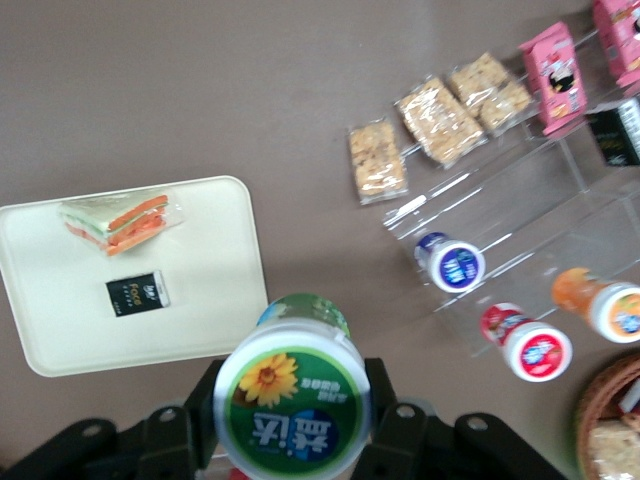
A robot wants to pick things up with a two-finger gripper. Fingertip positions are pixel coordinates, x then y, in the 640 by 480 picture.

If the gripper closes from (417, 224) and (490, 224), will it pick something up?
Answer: No

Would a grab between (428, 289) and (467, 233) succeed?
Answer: Yes

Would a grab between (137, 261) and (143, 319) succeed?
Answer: Yes

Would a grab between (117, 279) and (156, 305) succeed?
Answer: No

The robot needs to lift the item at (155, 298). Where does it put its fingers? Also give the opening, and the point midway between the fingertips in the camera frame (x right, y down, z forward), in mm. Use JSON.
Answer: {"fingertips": [[133, 267], [147, 314]], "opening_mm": 74, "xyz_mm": [-274, 76, 572]}

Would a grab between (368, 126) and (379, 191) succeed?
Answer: No

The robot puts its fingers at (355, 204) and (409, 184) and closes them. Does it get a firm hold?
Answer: Yes

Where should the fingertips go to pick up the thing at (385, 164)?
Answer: [[345, 166], [406, 154]]

